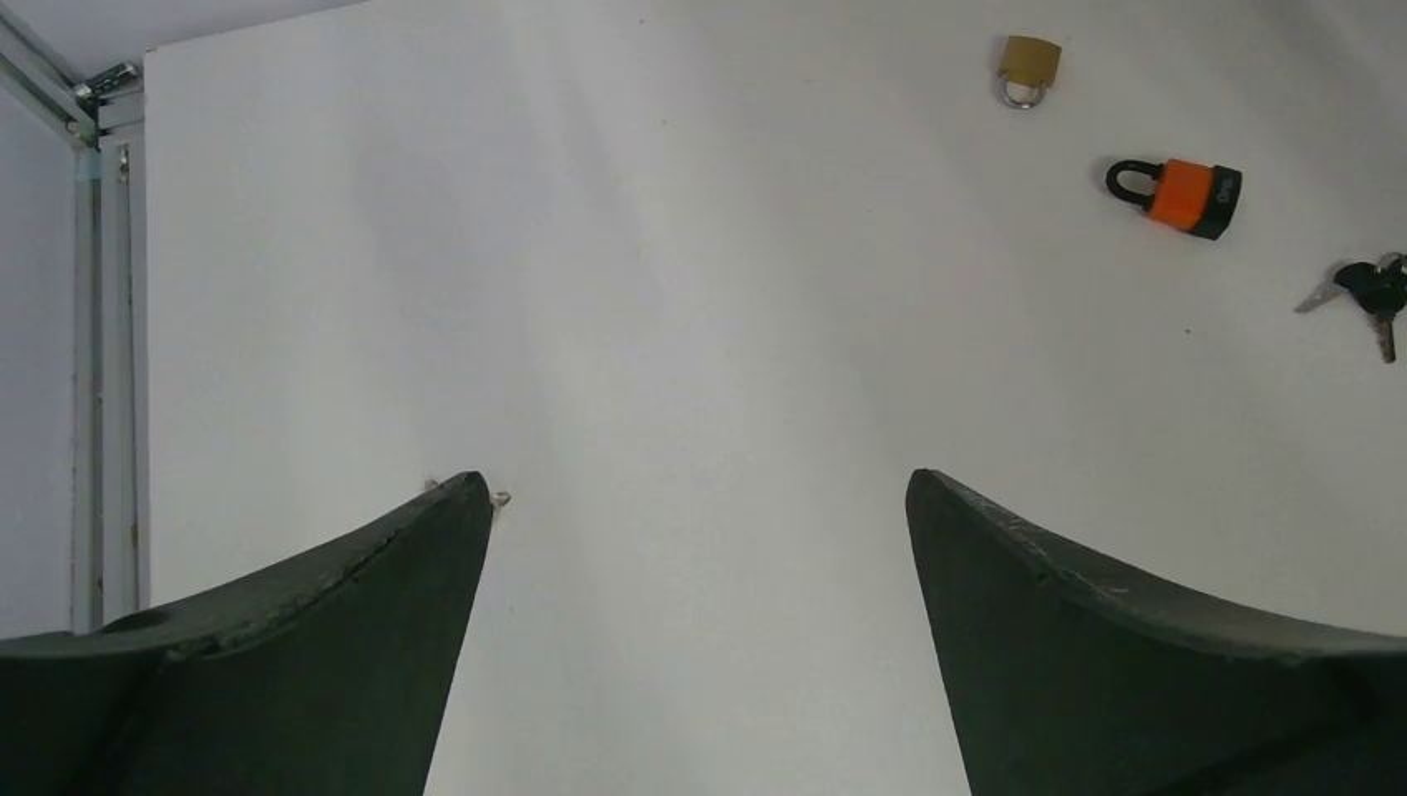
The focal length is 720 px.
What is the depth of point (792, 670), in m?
0.350
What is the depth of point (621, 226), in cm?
44.9
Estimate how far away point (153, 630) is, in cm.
6.9
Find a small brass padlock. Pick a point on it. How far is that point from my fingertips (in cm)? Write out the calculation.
Where the fingertips would meet: at (696, 484), depth ≈ 14.9 cm
Small brass padlock: at (1027, 67), depth ≈ 47.9 cm
Ahead = object depth - fingertip depth = 47.9 - 14.9 = 33.0 cm
Right of the fingertips ≈ 21.9 cm
Down from the fingertips ≈ -24.3 cm
Distance = sqrt(ahead^2 + right^2 + down^2) = sqrt(33.0^2 + 21.9^2 + (-24.3)^2) = 46.5 cm
